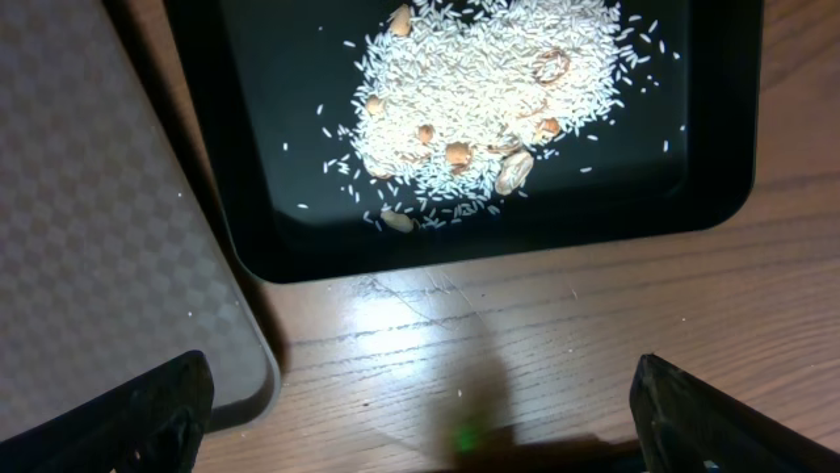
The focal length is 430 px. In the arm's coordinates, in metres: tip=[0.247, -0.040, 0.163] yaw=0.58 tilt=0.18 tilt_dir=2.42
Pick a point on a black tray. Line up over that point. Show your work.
Black tray: pixel (269, 67)
Where the gripper would land: (431, 220)
Offset right in the image: about -0.094 m
Offset up in the image: about 0.089 m
Image right, in the arm's axes = (cos(yaw), sin(yaw)) = (cos(0.58), sin(0.58)) = (0.836, 0.548)
Image up, in the arm's axes = (-sin(yaw), cos(yaw)) = (-0.548, 0.836)
Move = offset right * image right + offset up * image up = -0.094 * (0.836, 0.548) + 0.089 * (-0.548, 0.836) = (-0.127, 0.023) m
Target = tip + move = (0.247, -0.040) + (-0.127, 0.023) = (0.120, -0.017) m
Distance to move = sqrt((-0.127)^2 + 0.023^2) = 0.129 m
Lined up before the move (within 0.02 m)? 0.129 >= 0.02, so no
